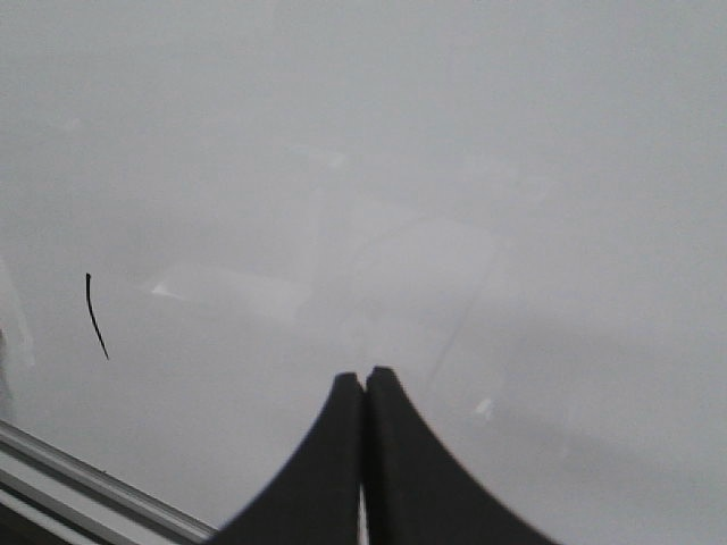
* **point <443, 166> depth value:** 227 millimeters
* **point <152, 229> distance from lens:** 294 millimeters
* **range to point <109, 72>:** 273 millimeters
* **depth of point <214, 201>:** 273 millimeters
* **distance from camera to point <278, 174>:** 255 millimeters
